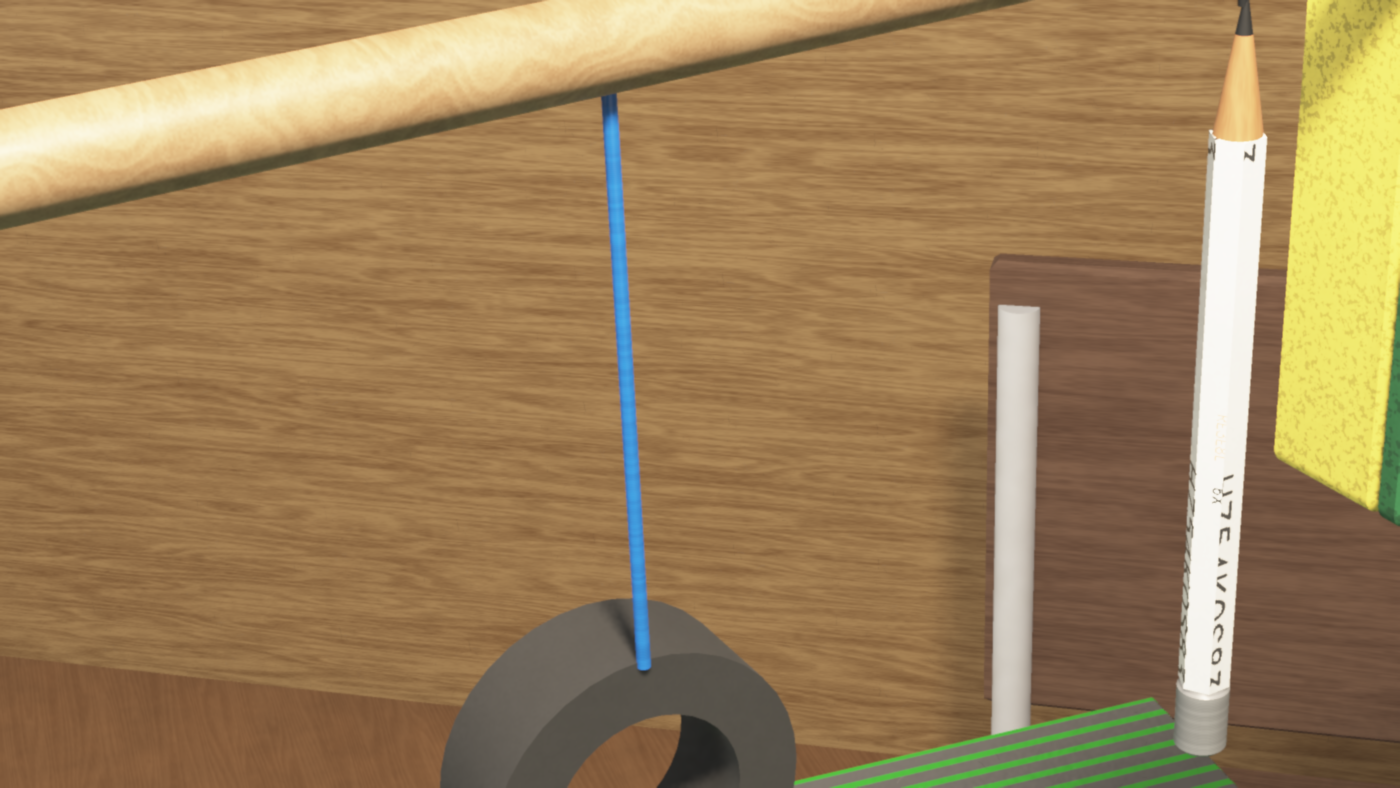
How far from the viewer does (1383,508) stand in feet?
1.390

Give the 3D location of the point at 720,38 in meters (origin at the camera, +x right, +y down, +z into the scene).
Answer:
(0.003, -0.046, 0.301)

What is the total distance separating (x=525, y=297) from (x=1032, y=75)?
0.573 meters

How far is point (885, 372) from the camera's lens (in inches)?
90.85

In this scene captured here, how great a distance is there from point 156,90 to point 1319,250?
233mm

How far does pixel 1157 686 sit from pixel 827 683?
2.849 ft

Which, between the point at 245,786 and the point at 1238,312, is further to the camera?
the point at 245,786

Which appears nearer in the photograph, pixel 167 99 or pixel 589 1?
pixel 167 99

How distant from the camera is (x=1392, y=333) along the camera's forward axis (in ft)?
1.352

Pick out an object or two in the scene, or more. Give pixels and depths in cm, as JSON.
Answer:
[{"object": "pencil", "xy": [1221, 401], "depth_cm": 38.0}]

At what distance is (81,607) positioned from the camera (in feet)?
8.859

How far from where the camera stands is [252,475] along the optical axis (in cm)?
255.7

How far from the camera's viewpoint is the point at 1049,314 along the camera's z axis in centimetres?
154.1

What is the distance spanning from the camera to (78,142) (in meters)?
0.263

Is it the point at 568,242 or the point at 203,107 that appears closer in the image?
the point at 203,107

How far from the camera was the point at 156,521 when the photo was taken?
2618mm

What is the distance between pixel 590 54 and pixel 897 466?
2072 millimetres

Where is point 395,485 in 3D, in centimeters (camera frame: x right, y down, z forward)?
(-33.0, 9.9, 251.5)
